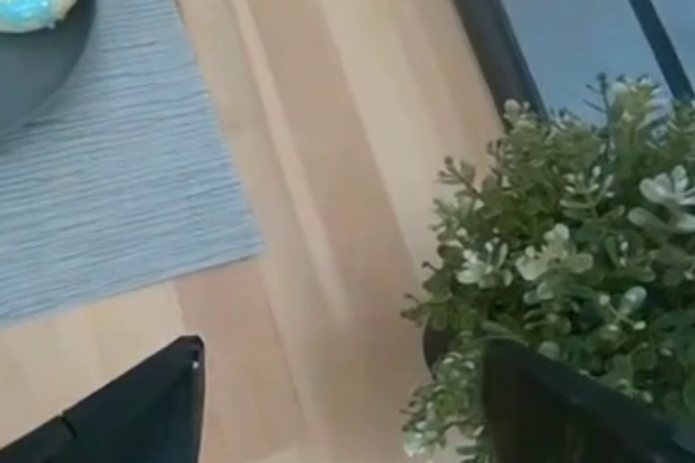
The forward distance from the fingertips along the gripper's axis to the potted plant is 9.1 centimeters.
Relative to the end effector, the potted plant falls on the right.
